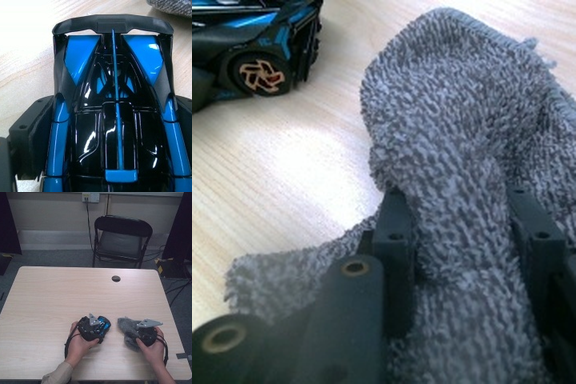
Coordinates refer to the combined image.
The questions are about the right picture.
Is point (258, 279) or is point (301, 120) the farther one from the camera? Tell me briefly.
Farther: point (301, 120)

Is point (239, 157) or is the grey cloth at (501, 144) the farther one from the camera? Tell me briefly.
Farther: point (239, 157)

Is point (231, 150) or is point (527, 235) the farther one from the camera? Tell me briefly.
Farther: point (231, 150)

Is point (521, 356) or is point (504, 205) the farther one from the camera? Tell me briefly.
Farther: point (504, 205)

